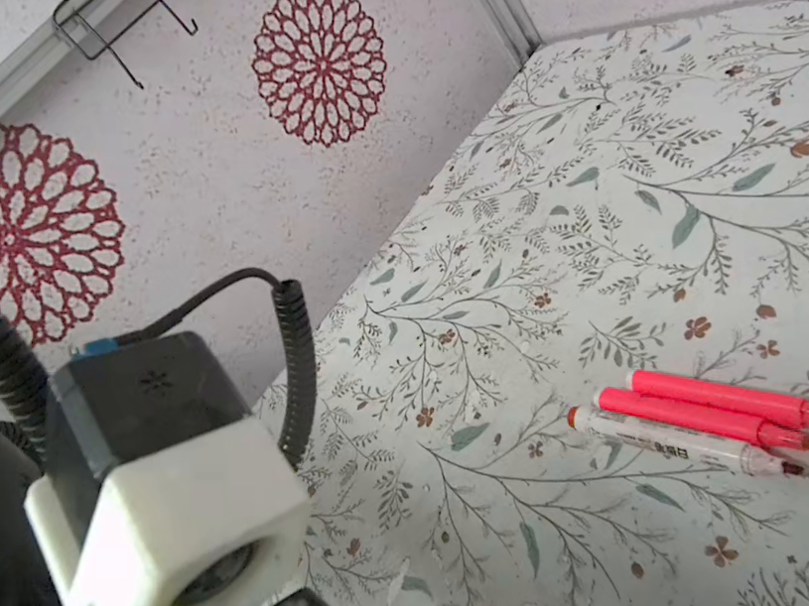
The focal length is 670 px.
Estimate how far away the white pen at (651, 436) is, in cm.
34.8
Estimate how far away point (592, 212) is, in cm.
55.8
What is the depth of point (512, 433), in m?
0.458
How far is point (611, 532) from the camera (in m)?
0.368
